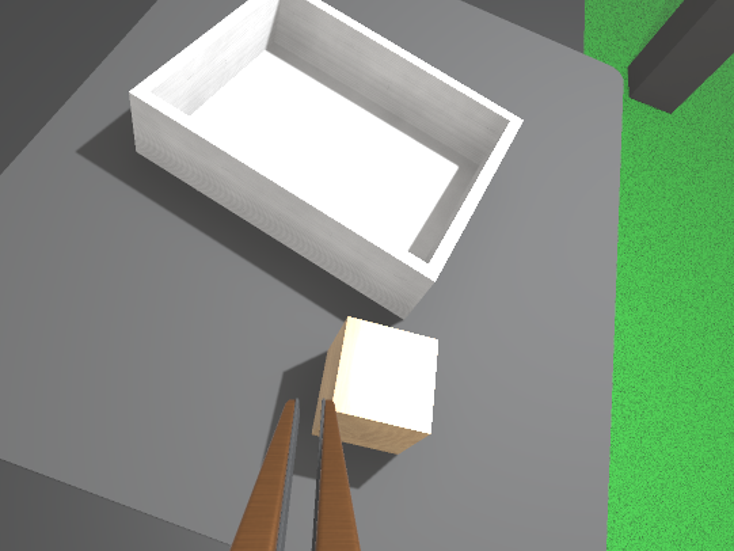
Looking at the block at (380,386) and the bin at (327,140), the camera sits closer to the block.
The distance separating the bin at (327,140) and the block at (380,386) is roughly 20.1 centimeters.
From point (18,121) to point (691,57) it is 211.3 centimeters.
Point (18,121) sits 34.1 centimeters from the camera.
From where the picture was taken, point (691,57) is about 187.8 centimeters away.
